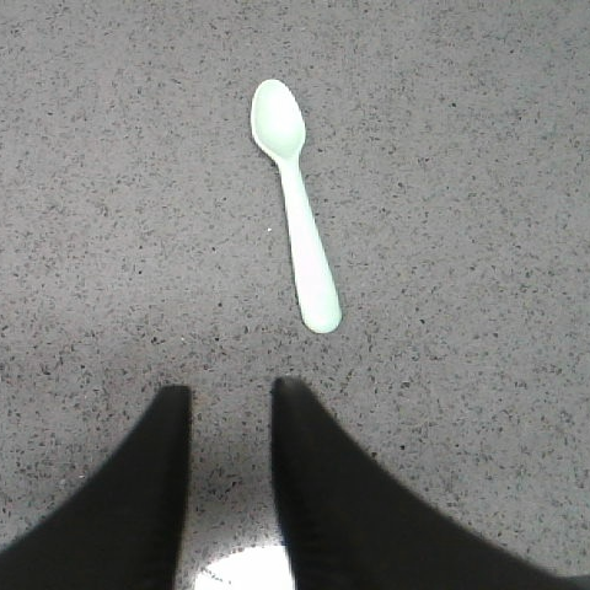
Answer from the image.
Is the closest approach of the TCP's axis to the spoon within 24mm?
No

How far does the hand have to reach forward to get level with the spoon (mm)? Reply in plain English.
Depth-wise, along the approach, the spoon lies in front of the fingers by 274mm.

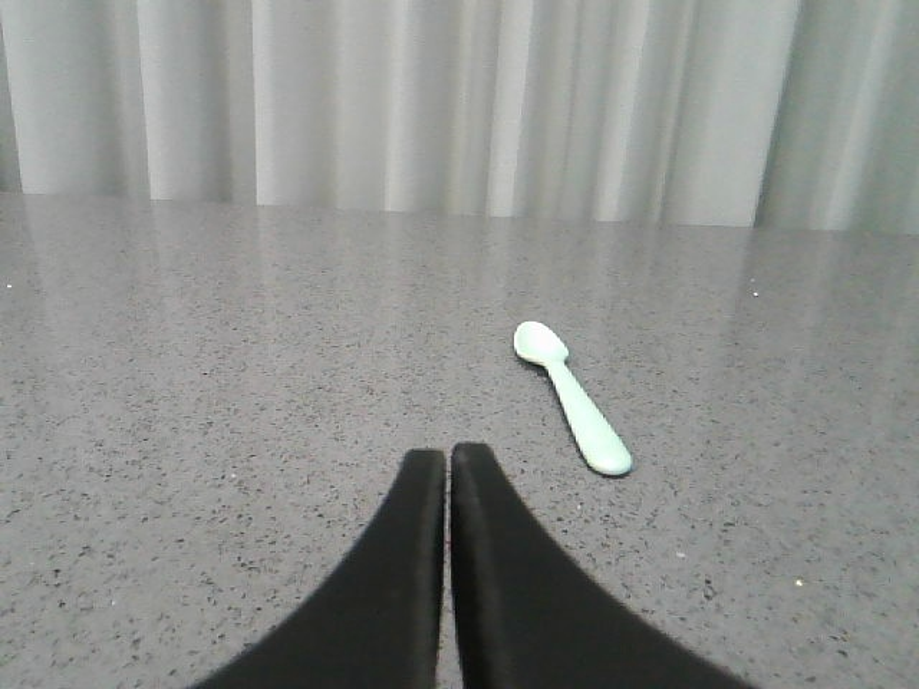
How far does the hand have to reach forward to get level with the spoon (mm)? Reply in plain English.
Depth-wise, along the approach, the spoon lies in front of the fingers by 303mm.

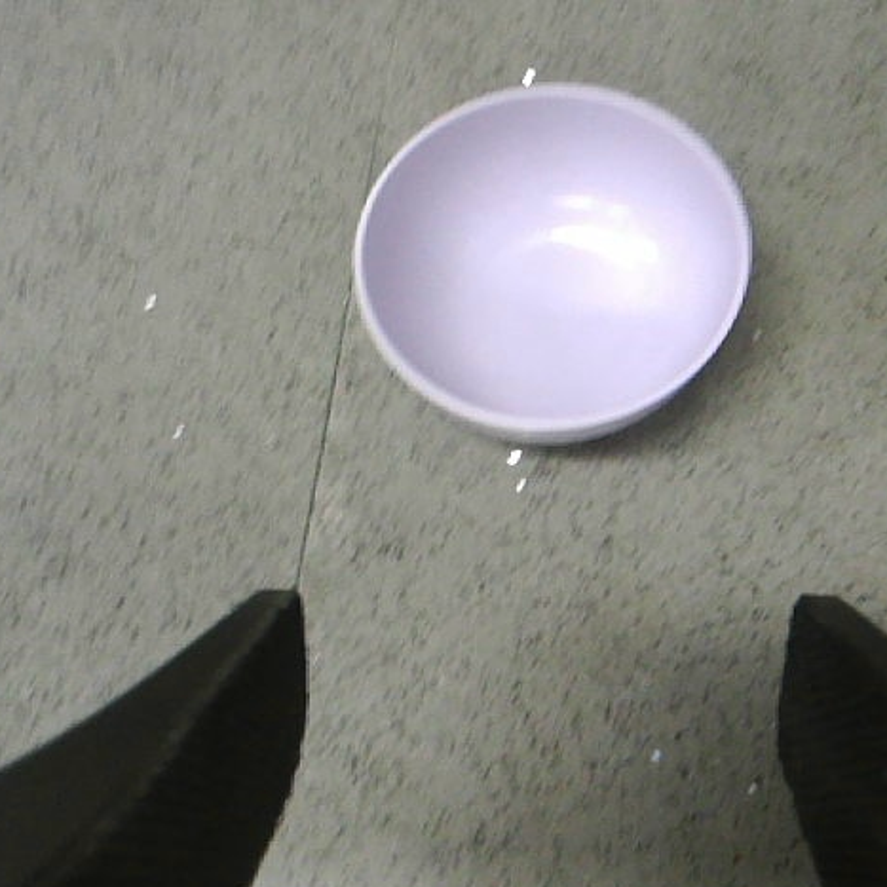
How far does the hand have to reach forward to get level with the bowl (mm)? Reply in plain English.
Depth-wise, along the approach, the bowl lies in front of the fingers by 270mm.

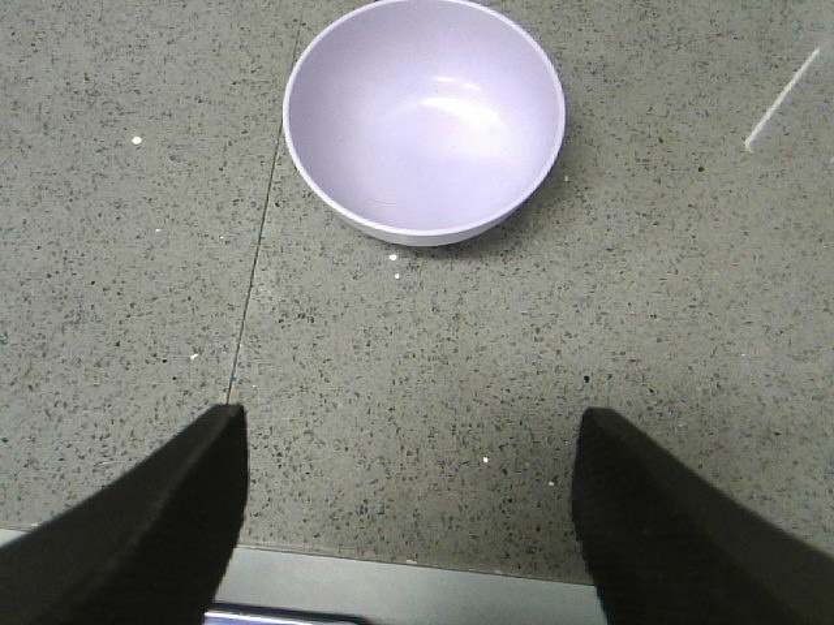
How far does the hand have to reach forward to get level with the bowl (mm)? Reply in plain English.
Depth-wise, along the approach, the bowl lies in front of the fingers by 270mm.

